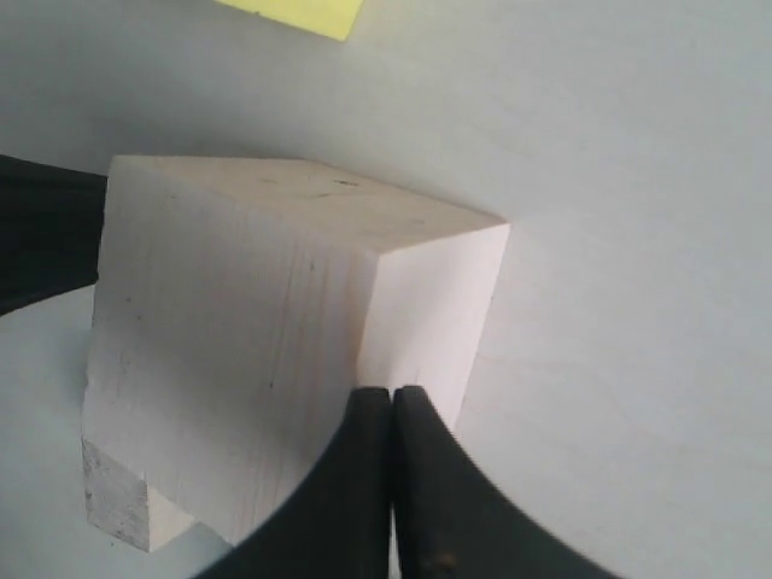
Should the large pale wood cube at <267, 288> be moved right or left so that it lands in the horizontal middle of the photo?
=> right
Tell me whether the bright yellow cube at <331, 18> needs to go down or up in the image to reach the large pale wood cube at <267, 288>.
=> down
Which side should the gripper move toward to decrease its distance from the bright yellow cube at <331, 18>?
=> left
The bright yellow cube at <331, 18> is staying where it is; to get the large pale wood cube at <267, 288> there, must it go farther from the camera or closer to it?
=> farther
